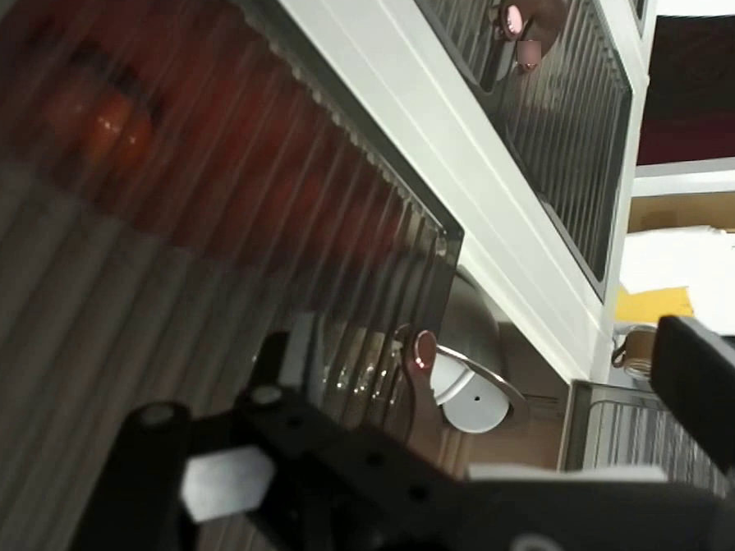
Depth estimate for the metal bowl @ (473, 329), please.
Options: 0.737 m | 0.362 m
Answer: 0.362 m
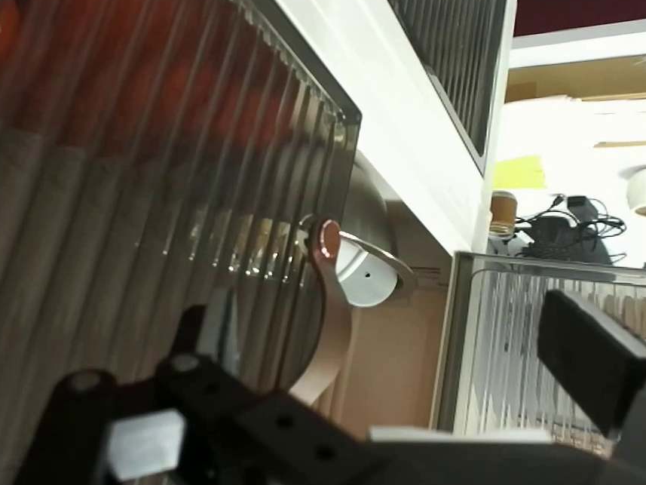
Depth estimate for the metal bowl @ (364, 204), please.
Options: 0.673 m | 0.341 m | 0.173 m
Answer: 0.341 m
